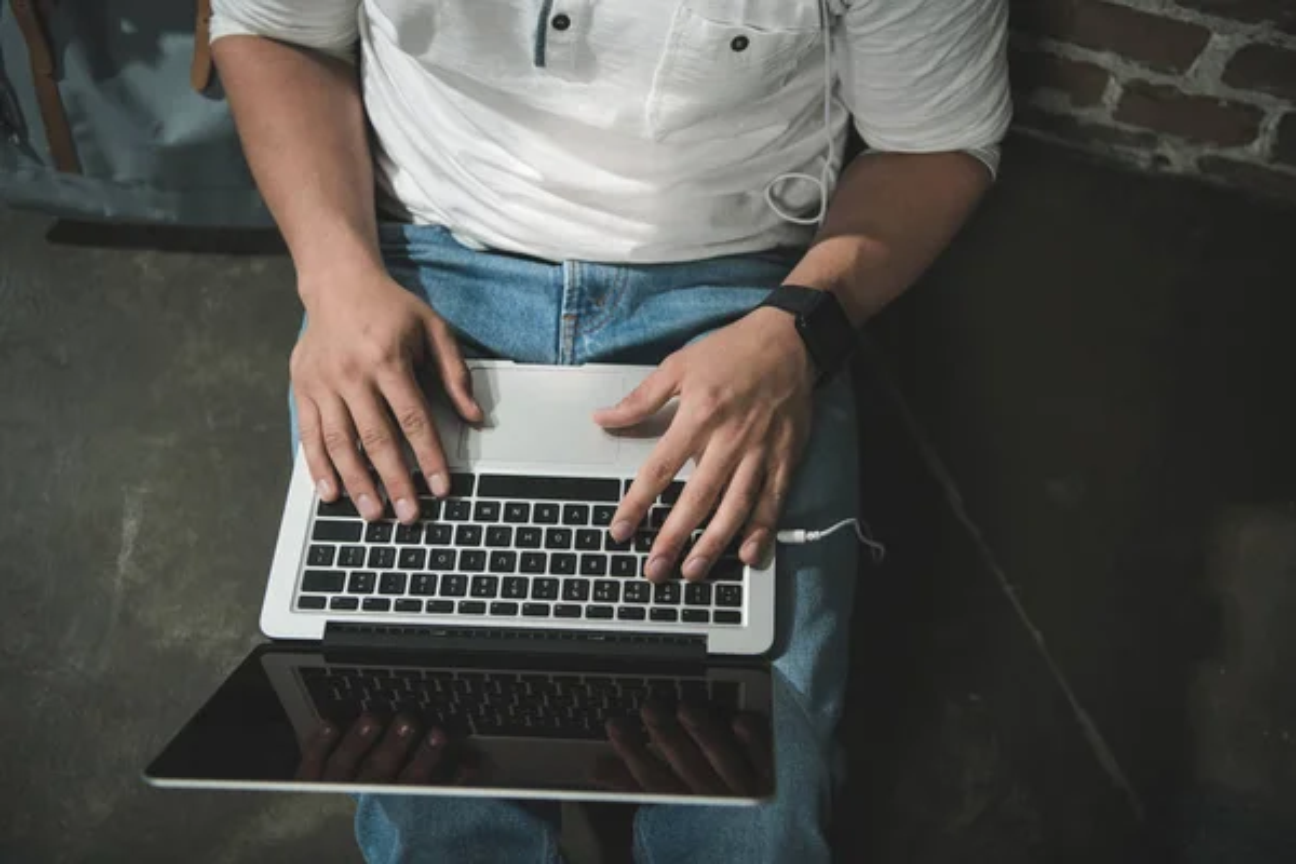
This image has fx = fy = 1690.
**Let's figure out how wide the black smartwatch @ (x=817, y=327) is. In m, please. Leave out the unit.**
0.030

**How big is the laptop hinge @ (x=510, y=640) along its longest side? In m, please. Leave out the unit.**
0.218

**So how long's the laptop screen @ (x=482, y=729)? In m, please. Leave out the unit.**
0.324

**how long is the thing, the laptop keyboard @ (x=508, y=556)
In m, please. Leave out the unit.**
0.250

